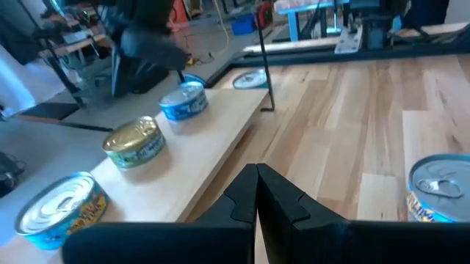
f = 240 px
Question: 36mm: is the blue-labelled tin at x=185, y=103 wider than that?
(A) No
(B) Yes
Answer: B

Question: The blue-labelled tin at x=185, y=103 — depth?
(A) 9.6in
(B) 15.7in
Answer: B

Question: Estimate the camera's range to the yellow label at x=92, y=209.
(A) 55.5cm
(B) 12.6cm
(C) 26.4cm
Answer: C

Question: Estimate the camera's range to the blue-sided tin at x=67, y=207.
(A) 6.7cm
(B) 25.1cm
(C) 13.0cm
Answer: B

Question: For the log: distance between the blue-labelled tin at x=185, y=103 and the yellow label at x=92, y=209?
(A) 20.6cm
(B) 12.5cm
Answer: A

